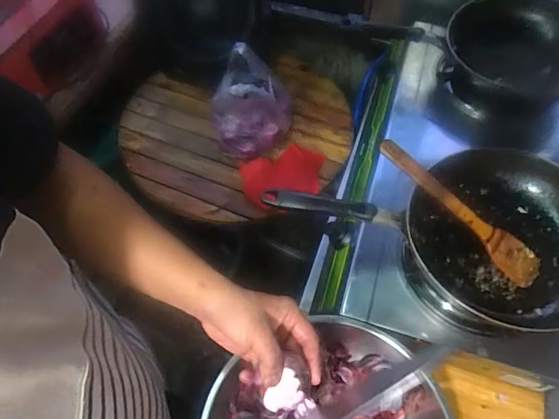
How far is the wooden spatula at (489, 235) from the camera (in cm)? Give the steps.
Edge pixels: (388, 139), (532, 283)
Actual size ≈ 29.0 cm
Size in pixels = √((532 − 388)² + (283 − 139)²) = 204 px
Focal length ≈ 430 px
Distance = focal length × actual size ÷ size in pixels = 430 × 29.0 ÷ 204 = 61.1 cm
